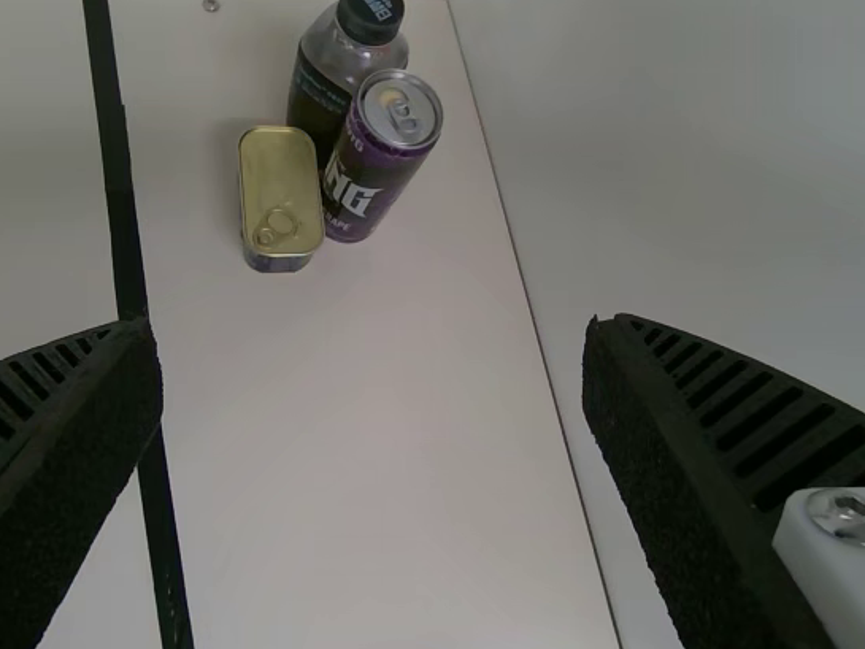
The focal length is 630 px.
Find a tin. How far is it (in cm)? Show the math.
Pixel: (281, 192)
Endpoints: (276, 126), (285, 272)
Apparent size = √((285 − 276)² + (272 − 126)²) = 146 px
Real size ≈ 10.6 cm
Depth = focal length × real size / apparent size = 630 × 10.6 / 146 = 45.7 cm
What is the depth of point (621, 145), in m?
0.426
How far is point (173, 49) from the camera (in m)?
0.500
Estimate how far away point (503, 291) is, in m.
0.537
